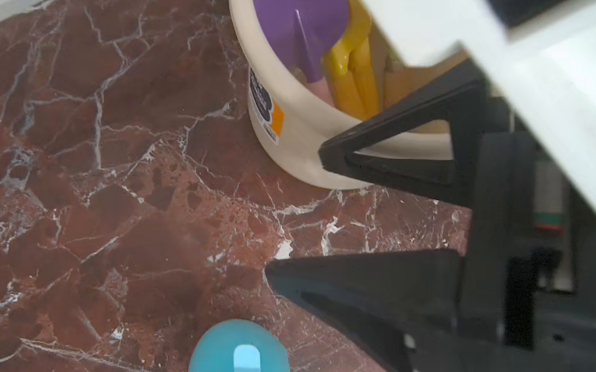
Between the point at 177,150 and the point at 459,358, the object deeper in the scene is the point at 177,150.
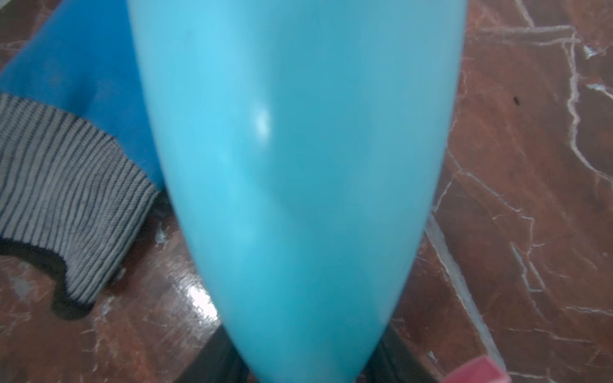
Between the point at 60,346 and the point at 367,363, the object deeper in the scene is the point at 60,346.
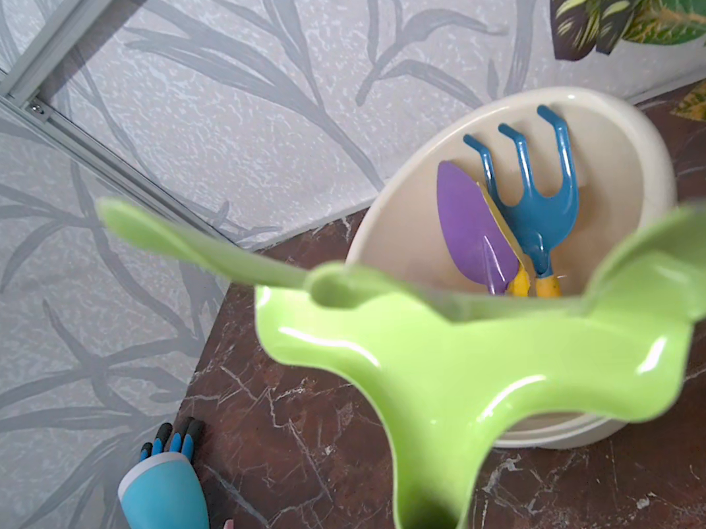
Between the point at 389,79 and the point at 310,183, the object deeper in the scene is the point at 310,183.
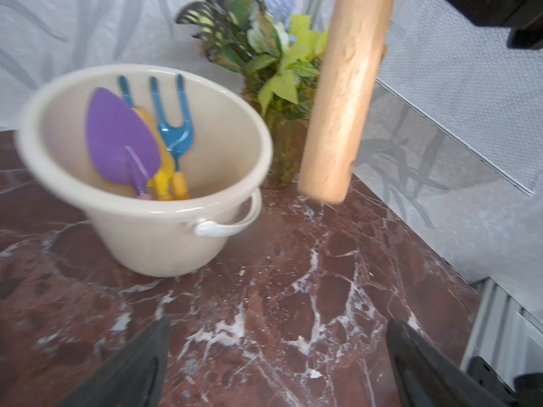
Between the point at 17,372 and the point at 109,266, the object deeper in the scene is the point at 109,266.
